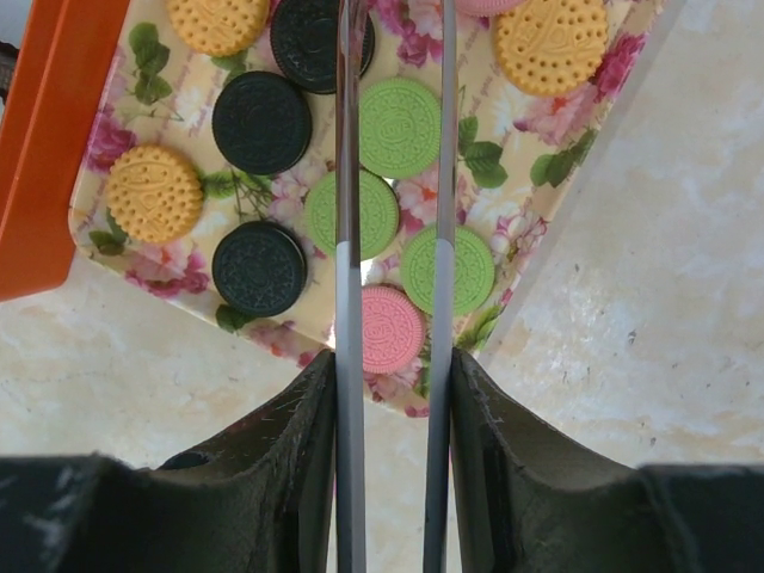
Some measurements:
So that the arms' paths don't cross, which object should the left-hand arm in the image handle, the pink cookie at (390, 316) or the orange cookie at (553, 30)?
the pink cookie
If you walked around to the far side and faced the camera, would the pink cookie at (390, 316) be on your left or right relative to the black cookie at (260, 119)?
left
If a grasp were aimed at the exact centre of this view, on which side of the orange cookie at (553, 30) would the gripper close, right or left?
left
